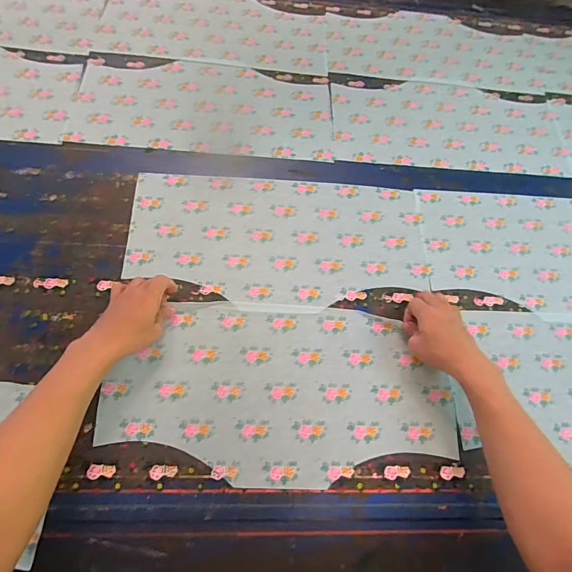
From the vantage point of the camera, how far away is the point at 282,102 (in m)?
0.759

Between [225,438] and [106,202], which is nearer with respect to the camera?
[225,438]

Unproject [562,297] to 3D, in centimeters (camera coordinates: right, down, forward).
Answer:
(46.0, 1.9, 63.0)

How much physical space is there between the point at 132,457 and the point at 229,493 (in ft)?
0.436

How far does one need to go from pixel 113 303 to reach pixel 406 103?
689mm

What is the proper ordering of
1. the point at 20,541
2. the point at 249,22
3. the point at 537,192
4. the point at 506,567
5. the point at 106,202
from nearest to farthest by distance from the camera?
the point at 20,541, the point at 506,567, the point at 106,202, the point at 537,192, the point at 249,22

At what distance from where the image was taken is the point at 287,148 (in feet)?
2.342

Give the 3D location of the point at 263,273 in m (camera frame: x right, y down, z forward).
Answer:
(-0.035, -0.020, 0.600)

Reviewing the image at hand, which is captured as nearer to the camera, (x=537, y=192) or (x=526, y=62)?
(x=537, y=192)

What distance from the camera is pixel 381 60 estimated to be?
841 millimetres

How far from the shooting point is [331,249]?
2.076 ft

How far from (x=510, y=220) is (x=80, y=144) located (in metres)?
0.787

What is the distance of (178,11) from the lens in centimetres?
85.5

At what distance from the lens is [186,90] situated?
75.8cm

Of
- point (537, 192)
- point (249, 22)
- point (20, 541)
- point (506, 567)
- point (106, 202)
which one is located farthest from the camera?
point (249, 22)

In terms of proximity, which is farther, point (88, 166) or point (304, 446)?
point (88, 166)

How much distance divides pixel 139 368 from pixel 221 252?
8.39 inches

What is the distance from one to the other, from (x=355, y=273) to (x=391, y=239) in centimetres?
9.5

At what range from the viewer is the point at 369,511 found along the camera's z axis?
1.584 feet

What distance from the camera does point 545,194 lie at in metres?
0.723

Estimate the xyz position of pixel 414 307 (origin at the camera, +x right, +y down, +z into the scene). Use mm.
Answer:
(183, 30, 538)

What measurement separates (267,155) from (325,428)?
1.590 feet

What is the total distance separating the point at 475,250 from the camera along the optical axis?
65.6cm
